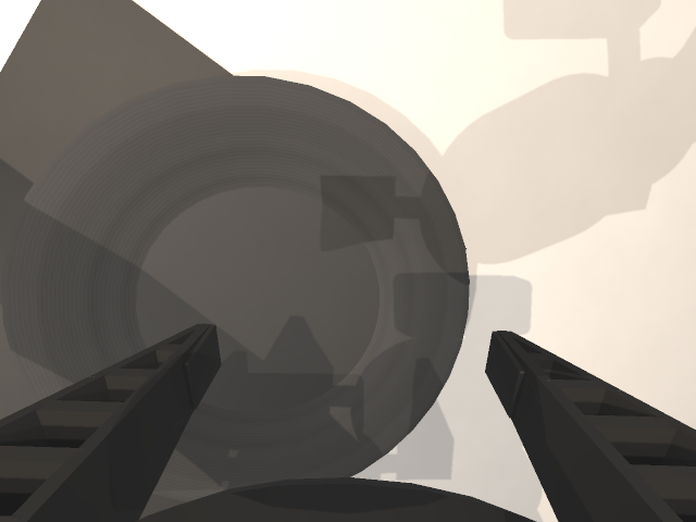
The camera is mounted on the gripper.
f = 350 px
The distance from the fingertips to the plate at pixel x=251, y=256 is 4 inches.
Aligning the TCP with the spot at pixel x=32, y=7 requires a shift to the left.
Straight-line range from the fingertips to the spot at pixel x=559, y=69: 9 inches.
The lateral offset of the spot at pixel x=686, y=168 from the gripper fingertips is 9 inches right.
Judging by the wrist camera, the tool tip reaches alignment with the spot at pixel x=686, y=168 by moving up.
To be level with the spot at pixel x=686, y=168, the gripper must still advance 6 inches.
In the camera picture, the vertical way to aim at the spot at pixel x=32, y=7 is up.
